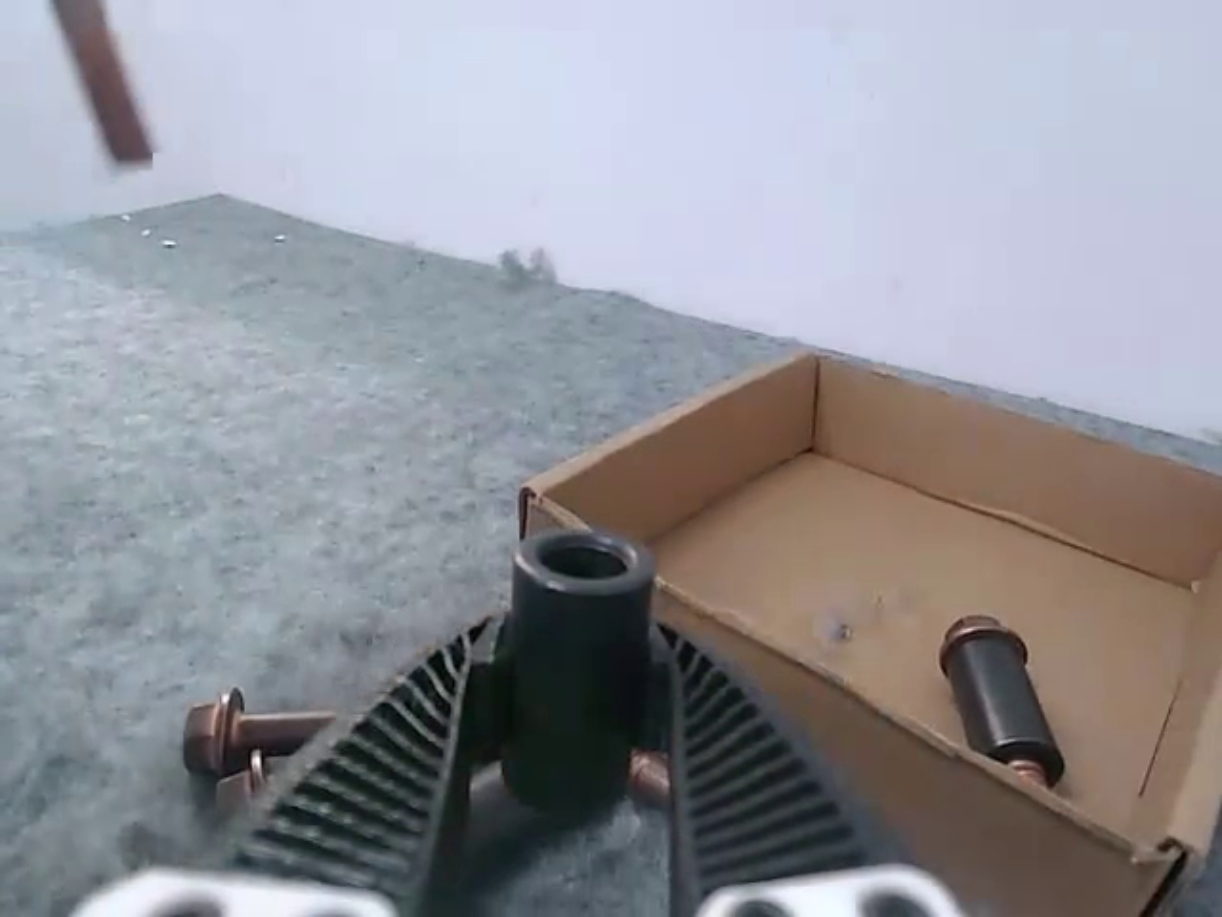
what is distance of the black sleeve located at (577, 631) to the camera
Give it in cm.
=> Looks like 10.4cm.
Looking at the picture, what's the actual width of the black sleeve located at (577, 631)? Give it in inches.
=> About 0.7in across.
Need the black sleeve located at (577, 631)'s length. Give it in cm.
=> It's 3.6cm long.
